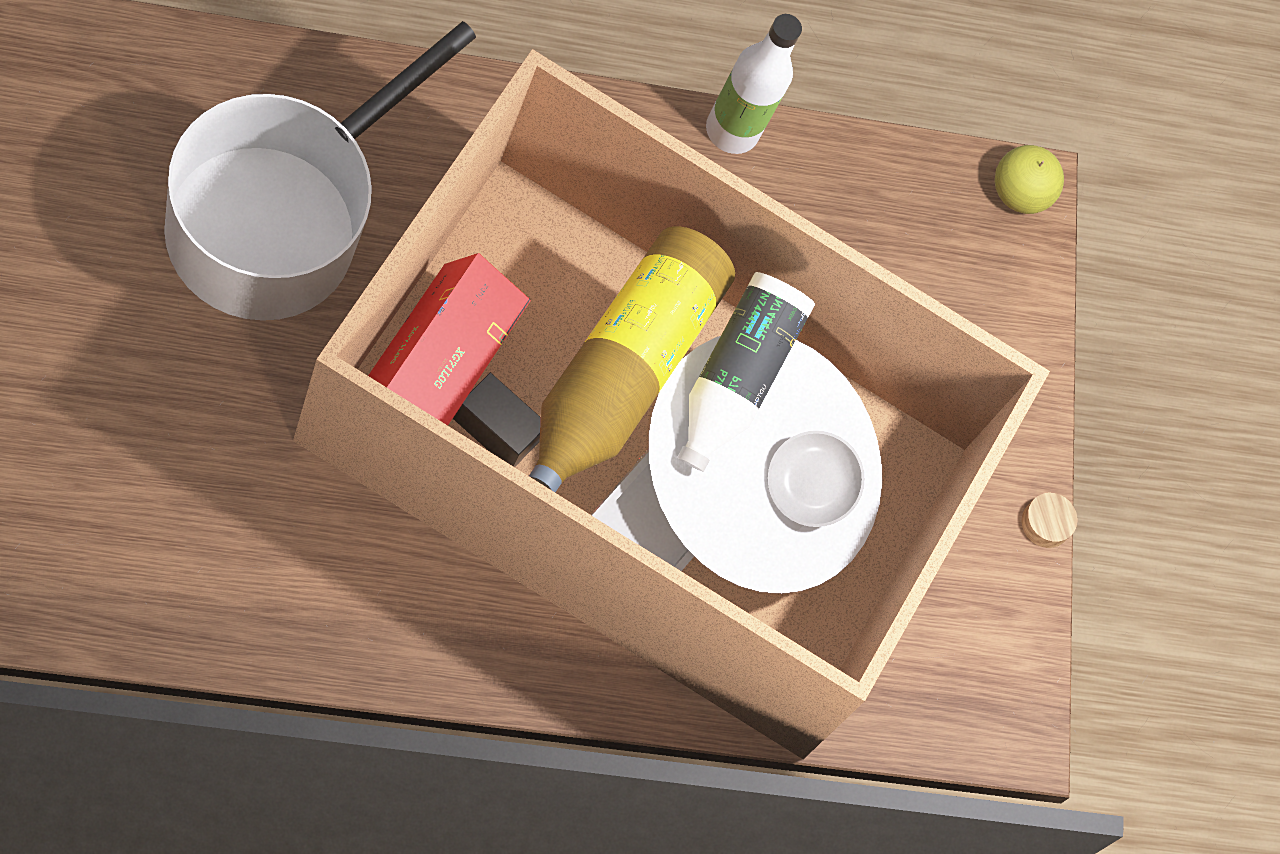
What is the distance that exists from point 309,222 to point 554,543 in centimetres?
46.4

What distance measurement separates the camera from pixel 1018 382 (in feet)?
9.553

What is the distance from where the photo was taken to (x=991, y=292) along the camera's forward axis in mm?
3159

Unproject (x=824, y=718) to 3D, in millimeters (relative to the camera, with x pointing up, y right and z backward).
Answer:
(-279, 176, -2812)

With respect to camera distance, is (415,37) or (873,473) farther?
(415,37)

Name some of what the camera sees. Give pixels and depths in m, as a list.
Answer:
- block (499, 420): 2.933 m

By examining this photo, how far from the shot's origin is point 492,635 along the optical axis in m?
2.906

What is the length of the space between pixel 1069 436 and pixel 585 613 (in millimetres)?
578

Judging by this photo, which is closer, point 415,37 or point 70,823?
point 70,823

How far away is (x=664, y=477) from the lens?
2868 mm

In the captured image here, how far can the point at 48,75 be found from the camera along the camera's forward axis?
301.8 cm

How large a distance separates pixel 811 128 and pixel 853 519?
47.4 cm

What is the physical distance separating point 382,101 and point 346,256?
164 millimetres

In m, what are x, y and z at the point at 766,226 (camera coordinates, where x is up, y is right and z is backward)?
(0.199, 0.125, -2.916)

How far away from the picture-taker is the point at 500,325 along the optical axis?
115.95 inches

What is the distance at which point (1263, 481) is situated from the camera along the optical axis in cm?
395.4

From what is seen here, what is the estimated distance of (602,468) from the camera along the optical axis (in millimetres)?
2990

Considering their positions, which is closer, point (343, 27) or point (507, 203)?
point (507, 203)
